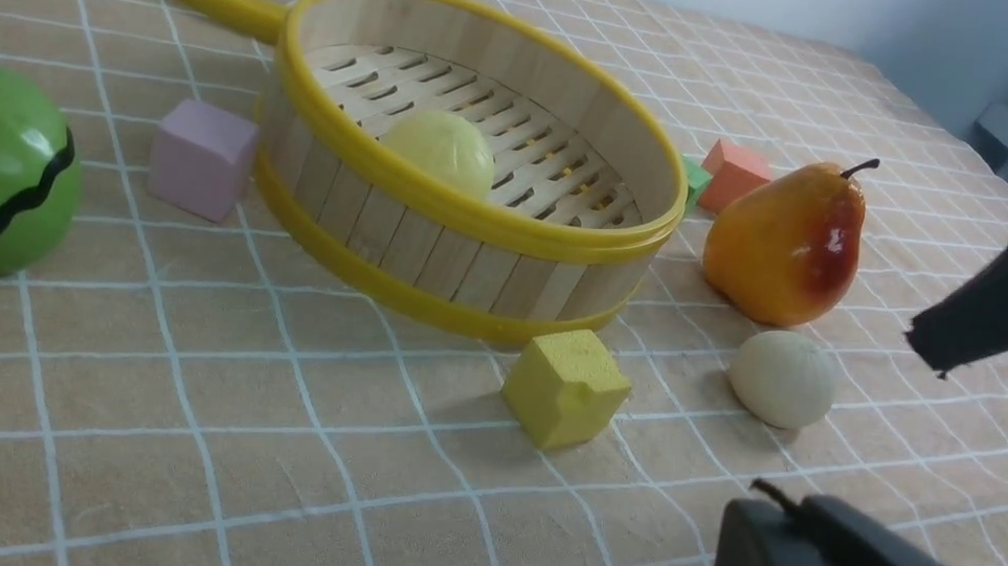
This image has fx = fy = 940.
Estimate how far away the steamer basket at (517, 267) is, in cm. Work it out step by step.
Real size ≈ 19.4 cm
Opposite edges: (273, 81), (655, 254)
Size in the image = √((655 - 273)² + (254 - 81)²) = 419 px
Depth = focal length · real size / size in the image = 940 · 19.4 / 419 = 43.5 cm
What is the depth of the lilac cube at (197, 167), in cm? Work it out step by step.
Real size ≈ 4.7 cm
Opposite edges: (183, 208), (219, 109)
Size in the image = √((219 - 183)² + (208 - 109)²) = 105 px
Depth = focal length · real size / size in the image = 940 · 4.7 / 105 = 42.1 cm
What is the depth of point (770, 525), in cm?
10.6
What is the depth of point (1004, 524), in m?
0.49
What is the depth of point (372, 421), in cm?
37.5
